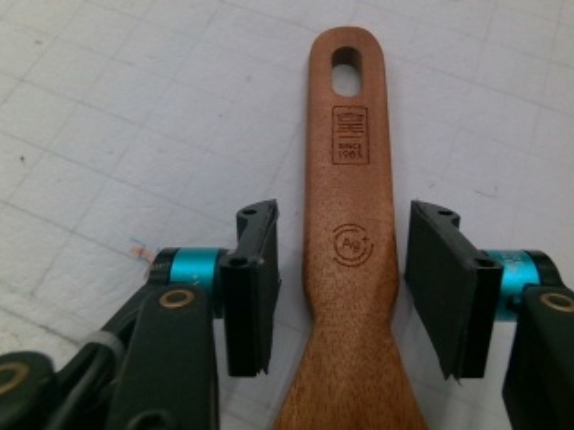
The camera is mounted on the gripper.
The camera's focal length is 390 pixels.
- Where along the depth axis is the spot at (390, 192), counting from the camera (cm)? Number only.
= 11.1
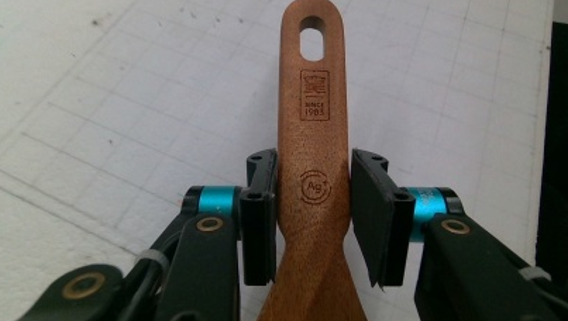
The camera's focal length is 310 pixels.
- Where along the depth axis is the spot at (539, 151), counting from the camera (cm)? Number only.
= 15.2
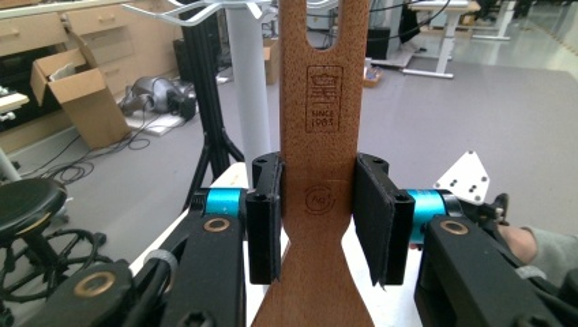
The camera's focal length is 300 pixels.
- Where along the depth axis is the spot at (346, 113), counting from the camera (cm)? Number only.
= 9.2
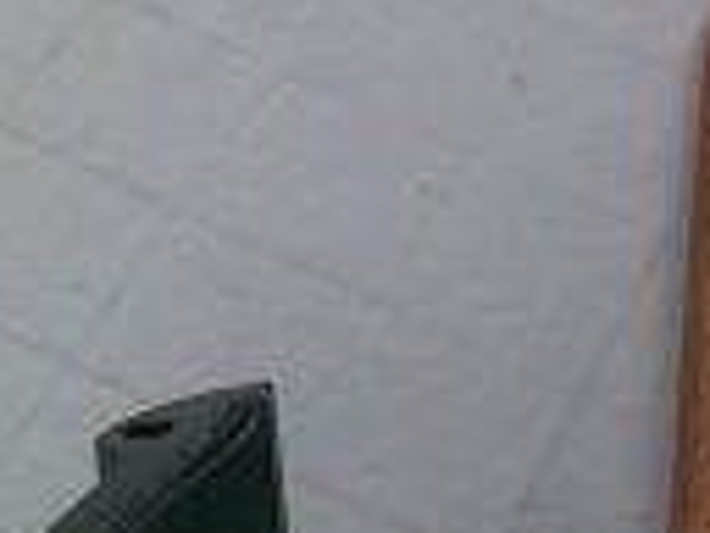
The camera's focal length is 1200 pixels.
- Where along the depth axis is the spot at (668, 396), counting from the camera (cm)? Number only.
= 11.4
